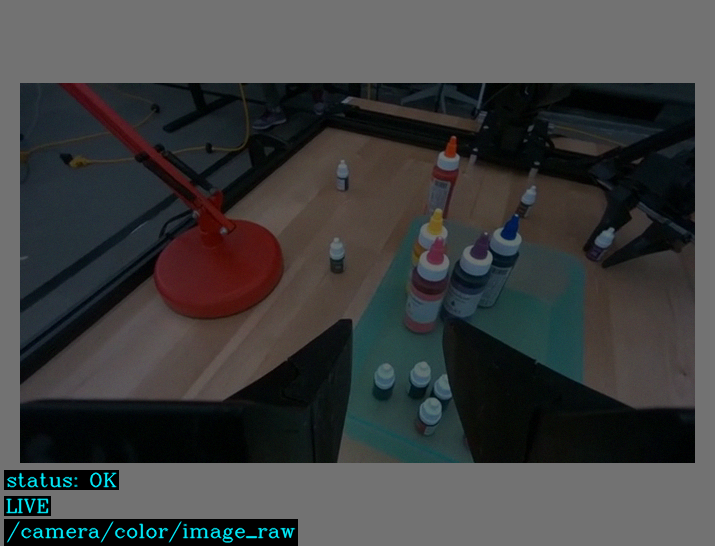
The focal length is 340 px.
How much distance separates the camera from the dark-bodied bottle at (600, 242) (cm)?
about 44.0 cm
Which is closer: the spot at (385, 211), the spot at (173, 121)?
the spot at (385, 211)
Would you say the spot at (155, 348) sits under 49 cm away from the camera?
yep
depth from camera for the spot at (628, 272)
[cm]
about 44.5 cm
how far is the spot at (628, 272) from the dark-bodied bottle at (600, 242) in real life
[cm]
about 5.6 cm
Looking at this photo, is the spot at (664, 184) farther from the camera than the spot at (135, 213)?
nope
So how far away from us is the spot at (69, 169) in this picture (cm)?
about 223.9 cm
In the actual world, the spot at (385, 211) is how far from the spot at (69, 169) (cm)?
about 268.3 cm
